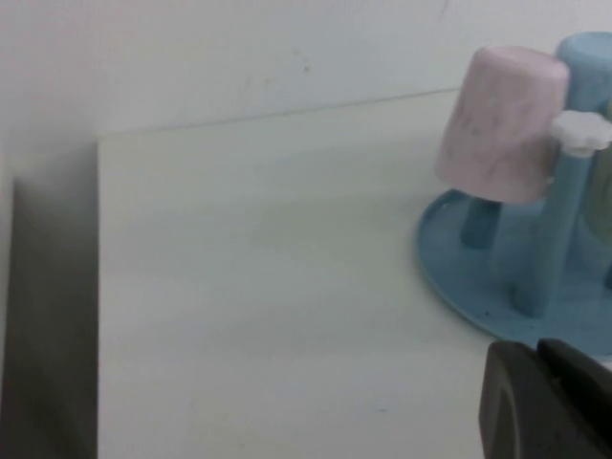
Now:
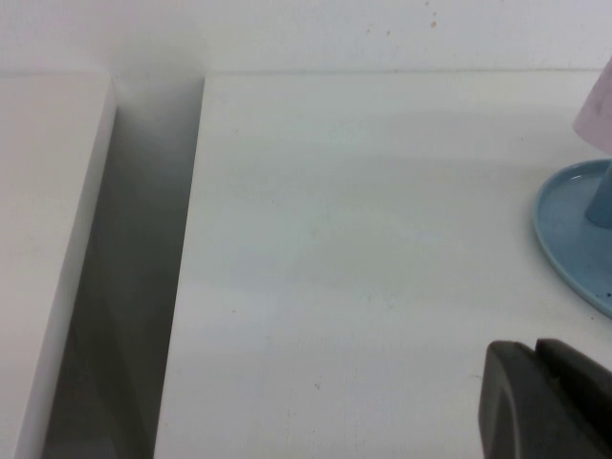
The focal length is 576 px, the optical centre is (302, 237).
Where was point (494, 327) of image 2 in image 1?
[391, 361]
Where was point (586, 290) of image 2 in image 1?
[464, 313]
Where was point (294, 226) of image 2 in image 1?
[203, 289]
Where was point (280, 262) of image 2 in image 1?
[194, 329]
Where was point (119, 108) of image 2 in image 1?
[16, 180]
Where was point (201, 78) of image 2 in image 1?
[94, 140]
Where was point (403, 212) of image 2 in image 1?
[302, 259]
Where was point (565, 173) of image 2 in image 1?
[439, 200]
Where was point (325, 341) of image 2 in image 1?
[244, 402]
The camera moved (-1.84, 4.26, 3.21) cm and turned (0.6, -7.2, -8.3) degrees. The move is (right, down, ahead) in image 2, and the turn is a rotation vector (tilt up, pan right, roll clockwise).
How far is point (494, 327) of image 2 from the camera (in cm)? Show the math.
Same point in image 1: (391, 361)
Lens distortion: small
Corrected for the turn = (391, 361) rotated by (-0.6, 7.2, 8.3) degrees = (447, 388)
Shift in y = 388 − 327 = 61 px
Pixels from centre = 388 − 237 = 151 px
Depth = (focal length × move down − pixels from centre × move ahead) / shift = (576 × 4.26 − 151 × 3.21) / 61 = (2453.76 − 484.71) / 61 = 1969.05 / 61 = 32.3 cm
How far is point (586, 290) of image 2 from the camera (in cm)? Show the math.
Same point in image 1: (464, 313)
Lens distortion: small
Corrected for the turn = (464, 313) rotated by (-0.6, 7.2, 8.3) degrees = (532, 352)
Shift in y = 352 − 290 = 62 px
Pixels from centre = 352 − 237 = 115 px
Depth = (focal length × move down − pixels from centre × move ahead) / shift = (576 × 4.26 − 115 × 3.21) / 62 = (2453.76 − 369.15) / 62 = 2084.61 / 62 = 33.6 cm
